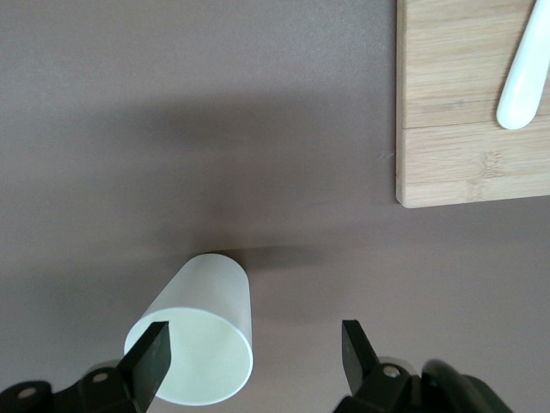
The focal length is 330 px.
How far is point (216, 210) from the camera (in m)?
0.244
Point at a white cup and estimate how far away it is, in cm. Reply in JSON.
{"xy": [203, 305], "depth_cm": 18.9}
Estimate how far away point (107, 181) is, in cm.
23.6
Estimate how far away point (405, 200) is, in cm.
22.7
